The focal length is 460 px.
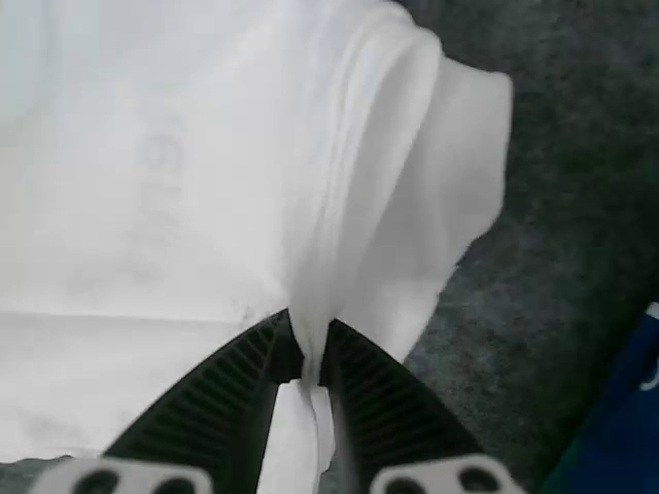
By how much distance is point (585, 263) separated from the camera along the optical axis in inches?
6.46

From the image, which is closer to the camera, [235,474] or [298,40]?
[235,474]

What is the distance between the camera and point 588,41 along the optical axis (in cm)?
14.4

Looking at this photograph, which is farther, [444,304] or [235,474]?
[444,304]

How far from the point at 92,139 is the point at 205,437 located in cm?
10.2

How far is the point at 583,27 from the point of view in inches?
5.62

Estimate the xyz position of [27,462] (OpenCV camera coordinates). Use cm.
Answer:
(-12.4, 8.5, 18.3)

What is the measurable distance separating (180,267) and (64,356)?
0.05m

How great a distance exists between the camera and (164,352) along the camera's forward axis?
15.7 centimetres

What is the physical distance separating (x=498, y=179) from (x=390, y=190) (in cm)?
3.8

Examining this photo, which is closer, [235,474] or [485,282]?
[235,474]

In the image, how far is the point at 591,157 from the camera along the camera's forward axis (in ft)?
0.50

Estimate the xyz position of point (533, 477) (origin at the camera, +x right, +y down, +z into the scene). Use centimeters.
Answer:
(7.9, 9.3, 18.9)

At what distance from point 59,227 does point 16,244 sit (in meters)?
0.02

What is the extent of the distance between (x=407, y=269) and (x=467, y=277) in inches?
1.14

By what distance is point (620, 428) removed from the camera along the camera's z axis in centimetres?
14.5

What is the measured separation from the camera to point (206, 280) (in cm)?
15.2

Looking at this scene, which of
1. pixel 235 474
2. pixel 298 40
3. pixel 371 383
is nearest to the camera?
pixel 235 474

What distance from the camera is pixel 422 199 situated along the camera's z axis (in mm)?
143

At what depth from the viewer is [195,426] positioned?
8.7 cm

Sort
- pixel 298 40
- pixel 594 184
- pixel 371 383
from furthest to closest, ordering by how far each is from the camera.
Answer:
pixel 594 184, pixel 298 40, pixel 371 383

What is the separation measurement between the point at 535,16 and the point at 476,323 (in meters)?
0.10

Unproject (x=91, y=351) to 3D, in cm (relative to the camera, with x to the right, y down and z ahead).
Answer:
(-8.4, 3.5, 15.8)
